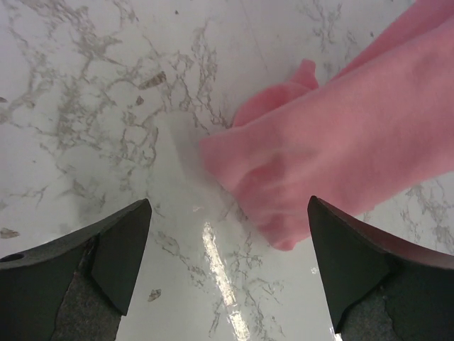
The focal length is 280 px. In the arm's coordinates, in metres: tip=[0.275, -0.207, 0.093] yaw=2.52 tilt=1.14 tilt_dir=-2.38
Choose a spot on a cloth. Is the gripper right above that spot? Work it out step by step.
Cloth: pixel (350, 141)
Spot straight below the gripper: (191, 215)
Gap right in the image ≈ 0.092 m
Gap up in the image ≈ 0.047 m
Image right, in the arm's axes = (cos(yaw), sin(yaw)) = (cos(2.52), sin(2.52)) = (-0.813, 0.582)
Image up, in the arm's axes = (-sin(yaw), cos(yaw)) = (-0.582, -0.813)
Move = gap right · image right + gap up · image up = 0.092 · (-0.813, 0.582) + 0.047 · (-0.582, -0.813) = (-0.102, 0.015) m
New position = tip + move = (0.275, -0.207) + (-0.102, 0.015) = (0.173, -0.192) m
Distance to move = √((-0.102)² + 0.015²) = 0.103 m
Lined up (within 0.02 m)? 0.103 ≥ 0.02, so no
